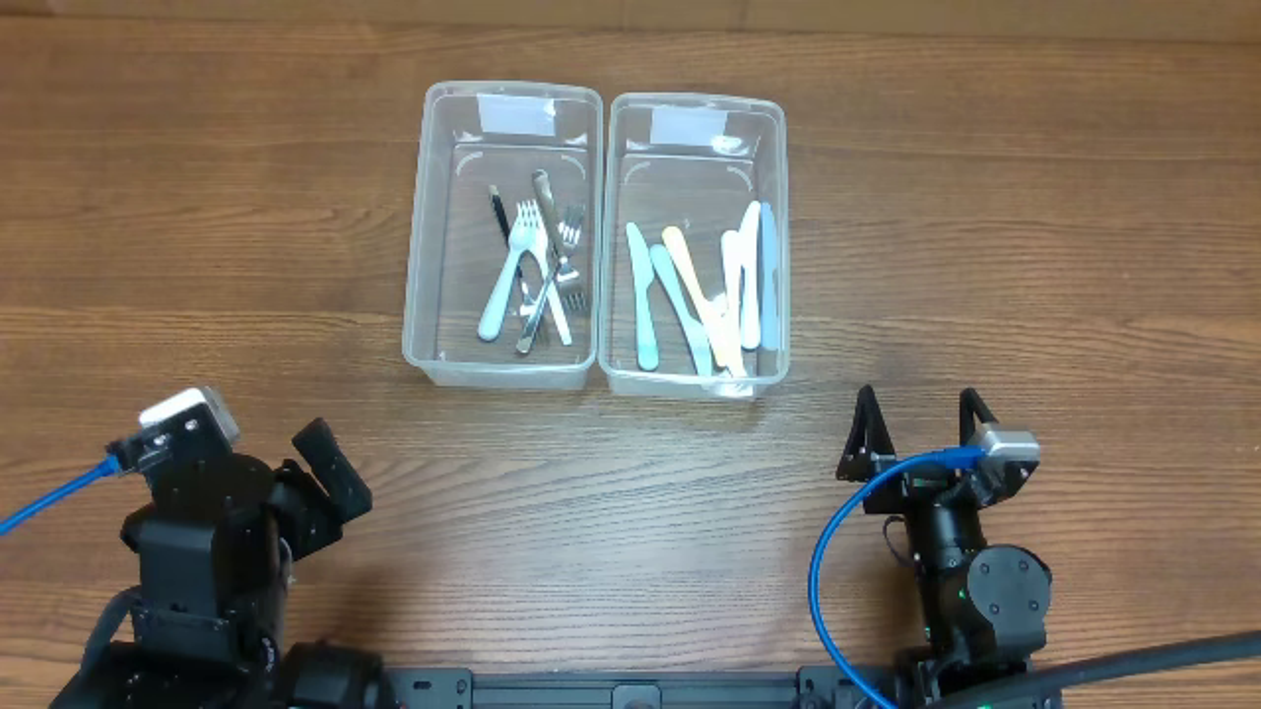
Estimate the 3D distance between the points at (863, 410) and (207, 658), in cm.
51.7
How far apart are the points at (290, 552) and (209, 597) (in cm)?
12.0
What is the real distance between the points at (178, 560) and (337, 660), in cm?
30.1
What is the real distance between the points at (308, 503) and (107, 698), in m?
0.173
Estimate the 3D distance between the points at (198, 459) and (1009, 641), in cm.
50.8
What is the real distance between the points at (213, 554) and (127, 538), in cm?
18.8
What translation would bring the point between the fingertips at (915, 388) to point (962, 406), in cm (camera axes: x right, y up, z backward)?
4.5, -1.6, -1.3
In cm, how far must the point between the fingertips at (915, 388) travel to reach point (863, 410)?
5.3
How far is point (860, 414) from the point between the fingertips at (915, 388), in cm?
5.7
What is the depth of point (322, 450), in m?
0.582
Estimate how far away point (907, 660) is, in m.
0.725
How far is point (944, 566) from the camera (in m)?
0.689
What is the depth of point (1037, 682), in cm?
65.6
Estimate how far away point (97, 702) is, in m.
0.409
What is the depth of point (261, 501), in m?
0.451
